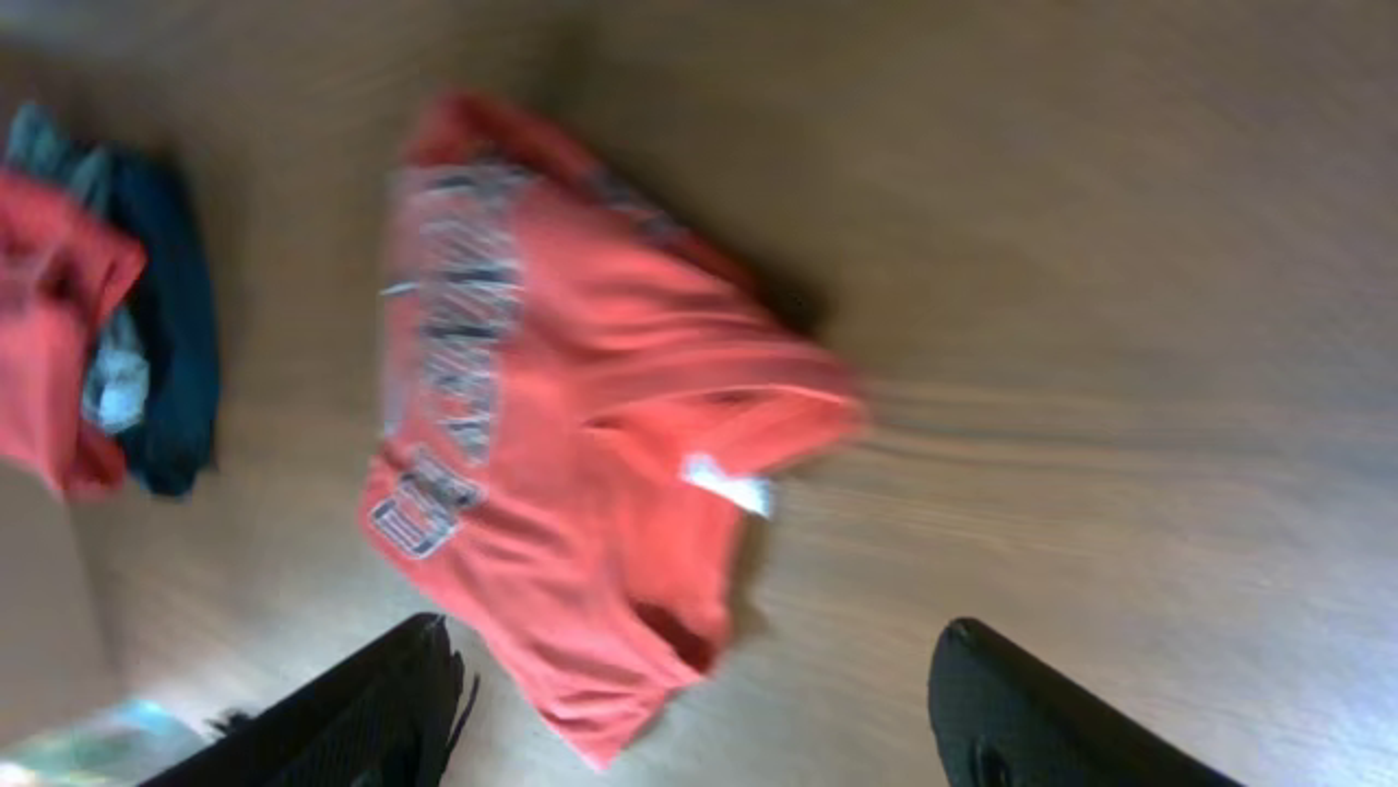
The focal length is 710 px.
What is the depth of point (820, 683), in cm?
30.3
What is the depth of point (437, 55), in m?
0.367
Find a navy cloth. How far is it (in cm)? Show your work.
Position in the image: (167, 444)
Edges: (161, 168), (170, 495)
Span in pixels = sqrt((170 - 161)**2 + (495 - 168)**2) = 327 px
Actual span ~ 26.4 cm
Distance from the camera = focal length * actual span / span in pixels = 710 * 26.4 / 327 = 57.3 cm
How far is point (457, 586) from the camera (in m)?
0.363
